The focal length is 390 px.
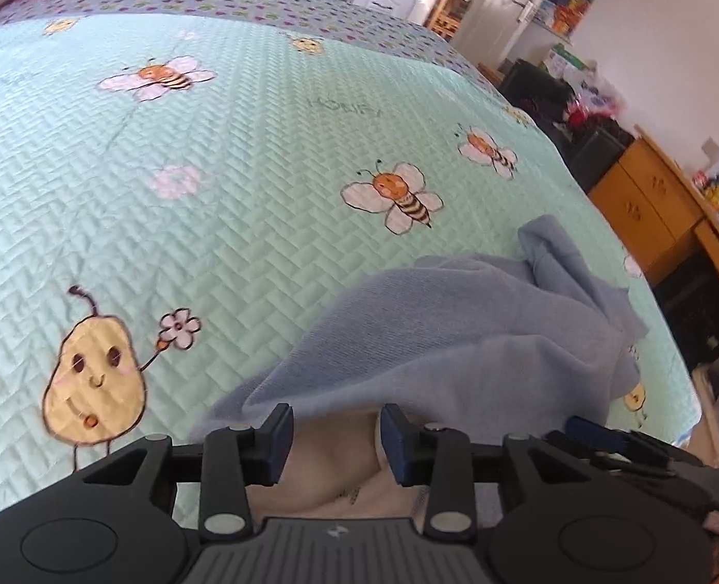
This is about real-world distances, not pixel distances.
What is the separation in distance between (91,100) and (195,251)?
0.320m

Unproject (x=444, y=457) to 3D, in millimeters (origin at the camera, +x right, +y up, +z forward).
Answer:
(20, -38, 82)

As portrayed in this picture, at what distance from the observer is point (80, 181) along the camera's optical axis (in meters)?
0.289

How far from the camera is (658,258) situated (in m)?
1.082

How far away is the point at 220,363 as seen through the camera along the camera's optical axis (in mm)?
245

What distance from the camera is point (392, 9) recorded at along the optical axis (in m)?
1.961

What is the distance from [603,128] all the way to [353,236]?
1.556 m

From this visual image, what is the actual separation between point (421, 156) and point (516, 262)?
21.8cm

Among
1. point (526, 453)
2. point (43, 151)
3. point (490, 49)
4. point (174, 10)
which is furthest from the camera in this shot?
point (490, 49)

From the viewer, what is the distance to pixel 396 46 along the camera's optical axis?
98.2 centimetres

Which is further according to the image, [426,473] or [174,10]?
[174,10]

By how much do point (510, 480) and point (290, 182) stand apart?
36.6 cm

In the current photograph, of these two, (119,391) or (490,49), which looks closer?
(119,391)

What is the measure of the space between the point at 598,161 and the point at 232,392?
1.587 m

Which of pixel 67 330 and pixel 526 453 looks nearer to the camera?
pixel 526 453

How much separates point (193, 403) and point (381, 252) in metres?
0.227

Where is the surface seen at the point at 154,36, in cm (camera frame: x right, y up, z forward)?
(-38.4, 51.0, 54.4)

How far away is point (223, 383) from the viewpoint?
0.237m

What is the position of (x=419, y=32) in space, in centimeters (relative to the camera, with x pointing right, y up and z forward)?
(25.4, 104.5, 127.2)

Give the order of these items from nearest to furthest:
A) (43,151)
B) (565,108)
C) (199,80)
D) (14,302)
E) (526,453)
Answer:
(526,453), (14,302), (43,151), (199,80), (565,108)

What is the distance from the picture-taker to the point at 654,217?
3.556ft

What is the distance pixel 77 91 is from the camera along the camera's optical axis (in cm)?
37.1

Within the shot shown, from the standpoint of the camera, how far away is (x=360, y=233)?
0.380 metres
